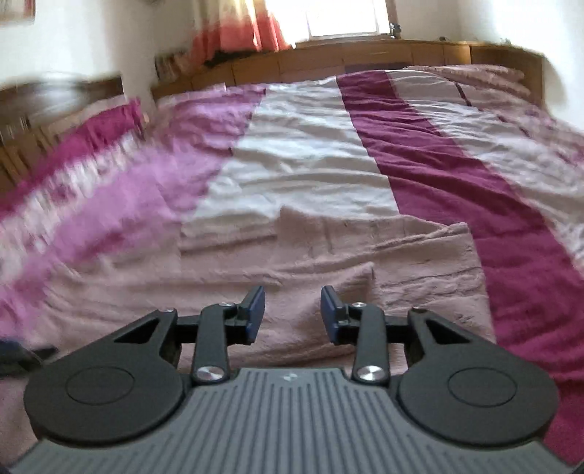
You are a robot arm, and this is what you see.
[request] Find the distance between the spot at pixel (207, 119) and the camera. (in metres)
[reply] ~0.819m
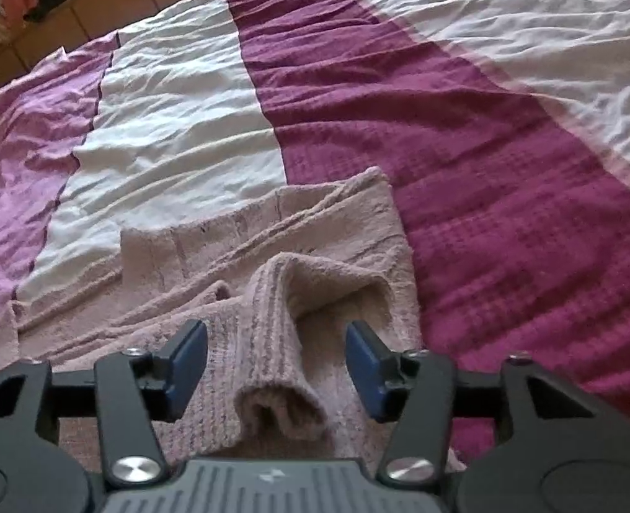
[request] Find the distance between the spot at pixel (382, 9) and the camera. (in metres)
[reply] ~0.530m
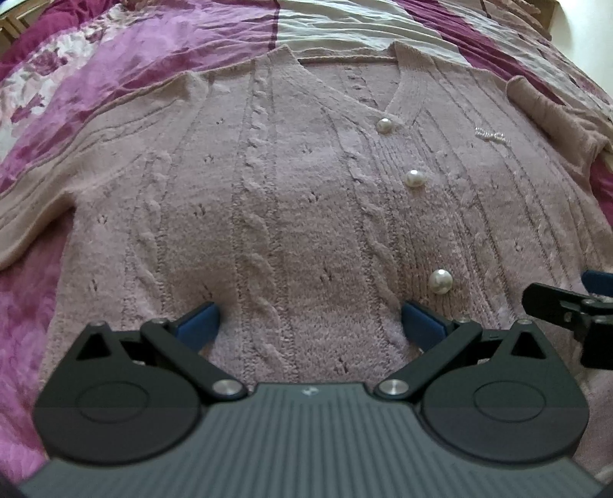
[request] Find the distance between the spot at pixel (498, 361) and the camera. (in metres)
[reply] ~0.058m
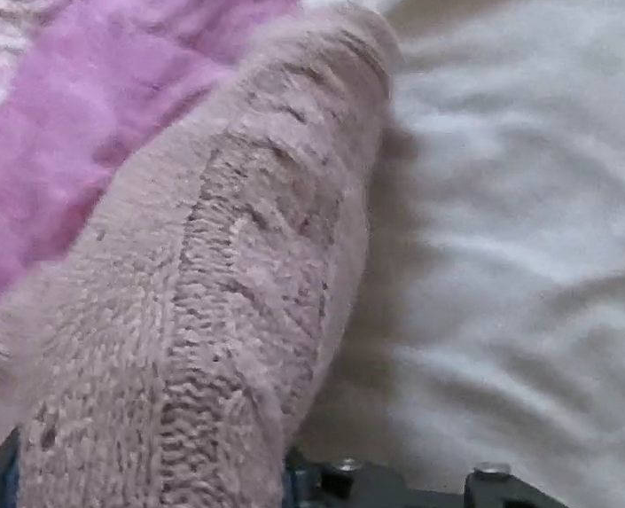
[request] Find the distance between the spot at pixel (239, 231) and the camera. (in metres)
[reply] ~0.135m
